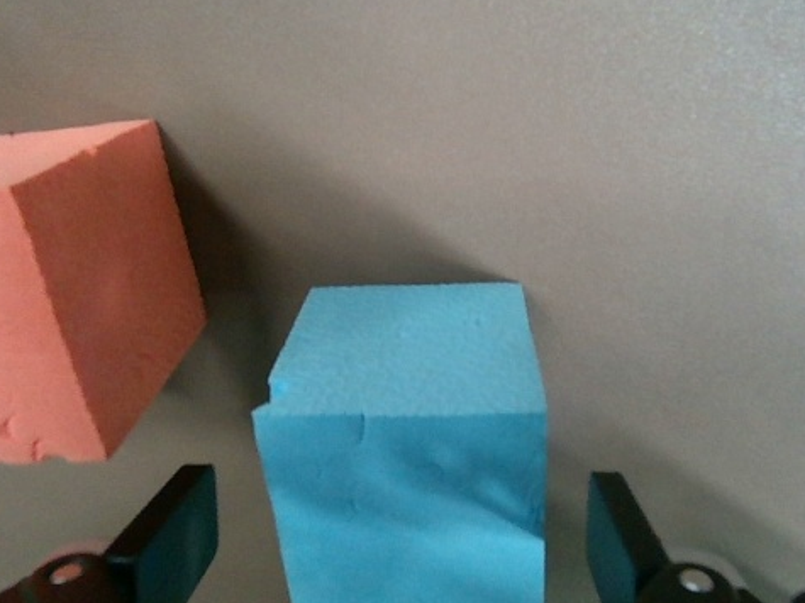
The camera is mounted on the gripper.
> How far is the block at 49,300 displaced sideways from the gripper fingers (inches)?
2.5 in to the left.
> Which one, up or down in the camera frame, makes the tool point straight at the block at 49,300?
Up.
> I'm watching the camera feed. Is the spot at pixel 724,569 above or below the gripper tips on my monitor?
Below.
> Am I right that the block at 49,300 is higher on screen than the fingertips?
Yes.
